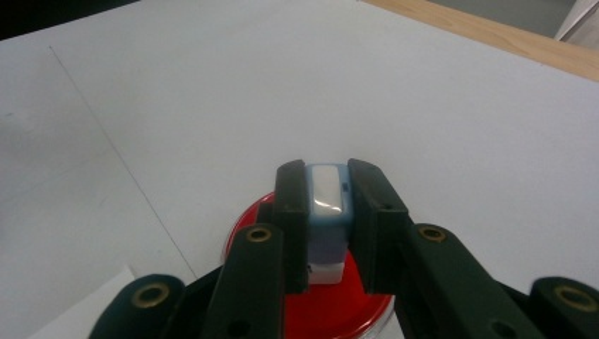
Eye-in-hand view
- I want to know how far the round red dish at (332, 302) is from the camera. Use a full sentence.
- The depth of the round red dish at (332, 302) is 12.3 centimeters.
- How far does the small stamp at (327, 212) lie from the point of view of this shot? Use a full sentence.
- The distance from the camera to the small stamp at (327, 212) is 8.8 centimeters.
- Along the viewing direction, how far away is pixel (243, 28)? Use a full sentence.
- Relative to the camera, pixel (243, 28) sits at a depth of 31.4 centimeters.
